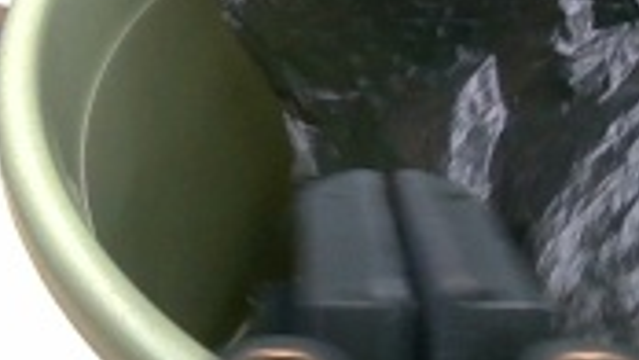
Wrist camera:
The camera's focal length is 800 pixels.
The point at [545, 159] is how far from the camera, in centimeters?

~13.7cm.

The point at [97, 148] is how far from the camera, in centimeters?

~18.9cm.

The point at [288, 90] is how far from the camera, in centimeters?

~18.2cm.

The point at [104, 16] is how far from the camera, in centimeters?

~19.4cm.

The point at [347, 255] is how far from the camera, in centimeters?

~8.8cm.

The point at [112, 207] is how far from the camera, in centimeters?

~19.9cm.

